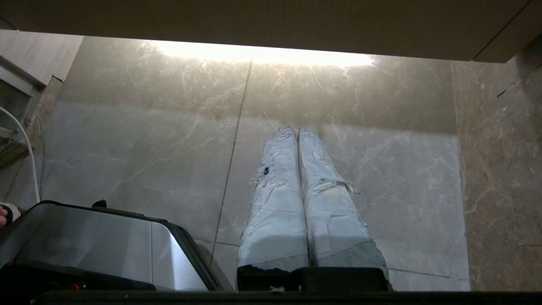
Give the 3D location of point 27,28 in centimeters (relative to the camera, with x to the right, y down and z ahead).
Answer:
(-54.1, -27.7, 59.9)

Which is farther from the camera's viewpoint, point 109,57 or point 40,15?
point 109,57

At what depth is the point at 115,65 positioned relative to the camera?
0.793 meters

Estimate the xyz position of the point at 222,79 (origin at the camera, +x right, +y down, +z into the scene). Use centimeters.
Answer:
(-13.5, -20.1, 73.9)

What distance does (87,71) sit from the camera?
0.795 meters

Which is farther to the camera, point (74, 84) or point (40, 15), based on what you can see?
point (74, 84)

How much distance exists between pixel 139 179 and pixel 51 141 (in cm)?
28.9

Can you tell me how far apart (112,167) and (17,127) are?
28.6cm

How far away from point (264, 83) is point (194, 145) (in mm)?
245

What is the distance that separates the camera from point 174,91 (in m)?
0.739

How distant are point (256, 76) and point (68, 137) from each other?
0.525m

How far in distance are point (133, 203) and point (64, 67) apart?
1.635ft

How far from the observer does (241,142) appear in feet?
2.206

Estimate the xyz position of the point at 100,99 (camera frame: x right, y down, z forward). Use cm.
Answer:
(-48.0, -15.0, 75.5)

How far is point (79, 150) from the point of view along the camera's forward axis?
27.73 inches

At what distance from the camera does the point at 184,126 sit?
2.297 ft

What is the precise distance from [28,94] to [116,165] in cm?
33.6

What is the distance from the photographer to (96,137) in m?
0.713

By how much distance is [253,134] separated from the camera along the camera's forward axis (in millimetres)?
678

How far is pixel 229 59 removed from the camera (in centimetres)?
75.8
